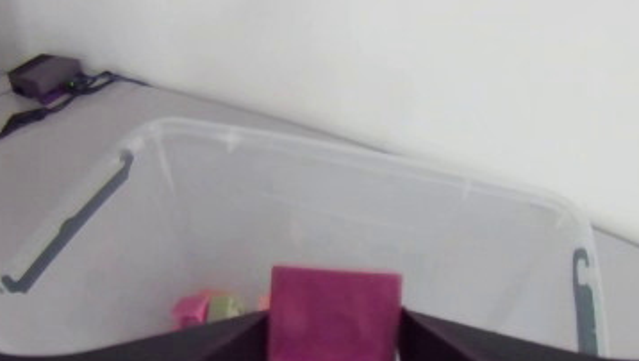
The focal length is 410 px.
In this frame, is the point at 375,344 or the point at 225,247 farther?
the point at 225,247

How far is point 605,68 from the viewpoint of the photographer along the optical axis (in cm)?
33.6

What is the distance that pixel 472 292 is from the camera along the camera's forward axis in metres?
0.24

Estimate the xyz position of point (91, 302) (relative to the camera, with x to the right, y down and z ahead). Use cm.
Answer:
(-14.6, 7.4, 22.1)

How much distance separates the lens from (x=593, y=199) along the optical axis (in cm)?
41.7

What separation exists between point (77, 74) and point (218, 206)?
73.1 cm

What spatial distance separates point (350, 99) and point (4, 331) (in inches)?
18.60

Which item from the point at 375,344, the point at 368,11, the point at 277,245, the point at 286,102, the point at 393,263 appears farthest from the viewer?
the point at 286,102

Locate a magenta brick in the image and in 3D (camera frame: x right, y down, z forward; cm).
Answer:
(332, 327), at (0.4, 4.4, 11.5)

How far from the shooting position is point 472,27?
398mm

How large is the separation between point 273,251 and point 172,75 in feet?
1.75

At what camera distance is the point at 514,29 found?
373 millimetres

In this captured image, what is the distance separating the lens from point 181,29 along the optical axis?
2.035 ft

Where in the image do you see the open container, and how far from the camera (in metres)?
[323,152], 0.232 metres

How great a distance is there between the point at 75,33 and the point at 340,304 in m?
0.98

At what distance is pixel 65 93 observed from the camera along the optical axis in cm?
74.3

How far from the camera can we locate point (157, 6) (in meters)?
0.62

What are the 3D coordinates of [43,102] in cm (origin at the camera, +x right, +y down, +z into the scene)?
(-59.0, -17.6, 71.3)

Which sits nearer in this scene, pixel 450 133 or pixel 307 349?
pixel 307 349
